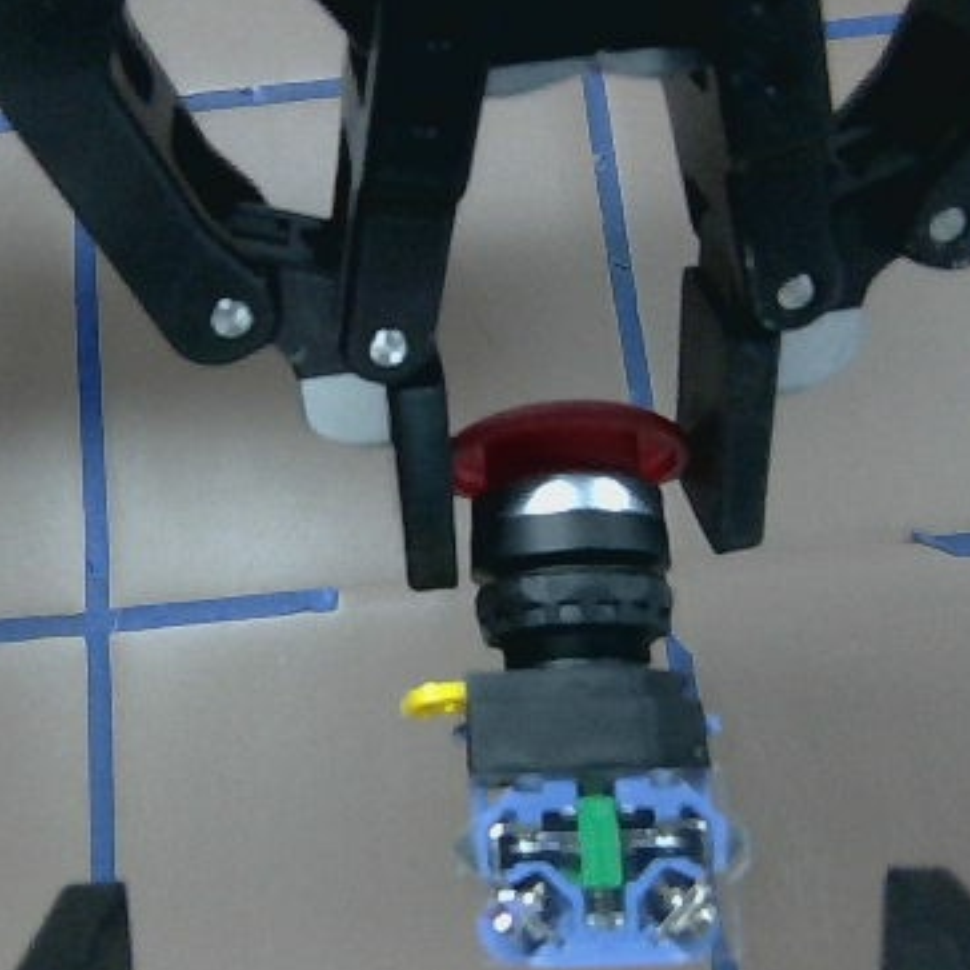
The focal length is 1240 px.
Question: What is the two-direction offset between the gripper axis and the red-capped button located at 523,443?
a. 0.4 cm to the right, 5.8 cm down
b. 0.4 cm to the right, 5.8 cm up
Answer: b. 0.4 cm to the right, 5.8 cm up

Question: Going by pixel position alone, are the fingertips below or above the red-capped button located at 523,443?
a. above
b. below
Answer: b. below

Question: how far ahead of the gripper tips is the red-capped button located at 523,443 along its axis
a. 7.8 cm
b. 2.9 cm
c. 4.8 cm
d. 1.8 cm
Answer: d. 1.8 cm

